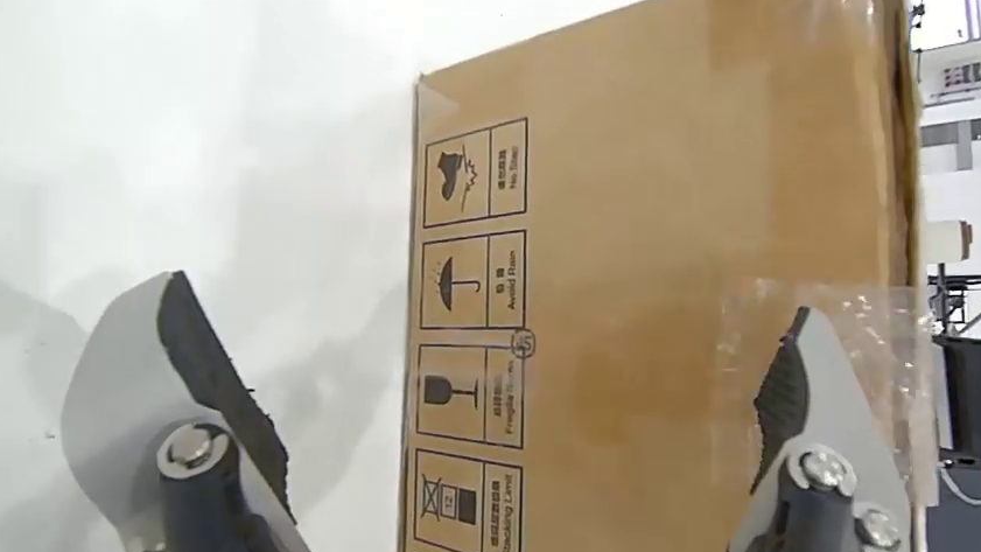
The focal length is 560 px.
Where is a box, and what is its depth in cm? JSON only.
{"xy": [636, 189], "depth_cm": 16.4}
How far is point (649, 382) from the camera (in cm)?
15.9
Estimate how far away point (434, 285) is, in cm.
20.5
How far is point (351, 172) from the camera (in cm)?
19.7
